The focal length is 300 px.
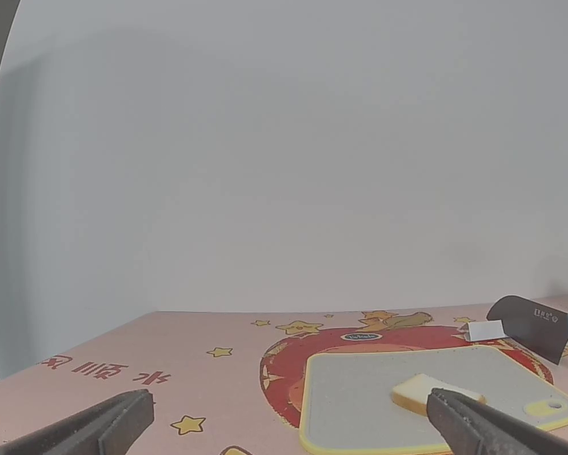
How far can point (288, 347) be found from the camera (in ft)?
1.363

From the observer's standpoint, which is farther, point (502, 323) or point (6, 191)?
point (6, 191)

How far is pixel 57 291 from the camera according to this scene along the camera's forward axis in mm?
665

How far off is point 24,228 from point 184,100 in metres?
0.565

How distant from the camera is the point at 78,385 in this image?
0.889ft

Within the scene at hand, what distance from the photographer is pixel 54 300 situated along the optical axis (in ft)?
2.181

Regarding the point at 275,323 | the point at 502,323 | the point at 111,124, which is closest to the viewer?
the point at 502,323

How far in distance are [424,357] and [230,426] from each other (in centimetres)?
25.6

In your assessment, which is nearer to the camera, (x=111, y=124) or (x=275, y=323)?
(x=275, y=323)

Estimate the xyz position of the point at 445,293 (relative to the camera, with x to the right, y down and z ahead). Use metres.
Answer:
(0.356, 0.141, 0.610)

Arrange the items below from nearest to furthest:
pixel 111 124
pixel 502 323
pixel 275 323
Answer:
pixel 502 323 < pixel 275 323 < pixel 111 124

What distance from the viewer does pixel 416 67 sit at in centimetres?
64.5

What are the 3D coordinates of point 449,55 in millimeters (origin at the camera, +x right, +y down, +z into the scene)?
(404, -428, 641)

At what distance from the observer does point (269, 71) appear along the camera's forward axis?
664 mm

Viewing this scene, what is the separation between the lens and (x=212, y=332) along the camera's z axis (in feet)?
1.619

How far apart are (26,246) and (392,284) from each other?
94.3 cm

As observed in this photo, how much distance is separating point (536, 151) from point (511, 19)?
15.69 inches

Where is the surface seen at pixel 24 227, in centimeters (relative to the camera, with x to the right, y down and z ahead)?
(-71.4, -1.2, 67.9)

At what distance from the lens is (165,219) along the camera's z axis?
0.658 m

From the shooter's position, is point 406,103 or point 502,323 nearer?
point 502,323

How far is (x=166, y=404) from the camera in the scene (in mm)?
252

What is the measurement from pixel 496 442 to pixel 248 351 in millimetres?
379

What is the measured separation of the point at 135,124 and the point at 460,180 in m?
0.768
